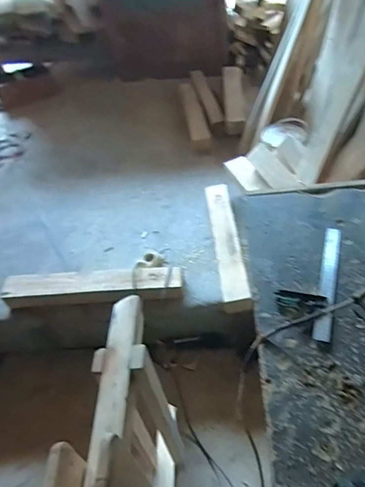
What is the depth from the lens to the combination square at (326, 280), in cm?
78.2
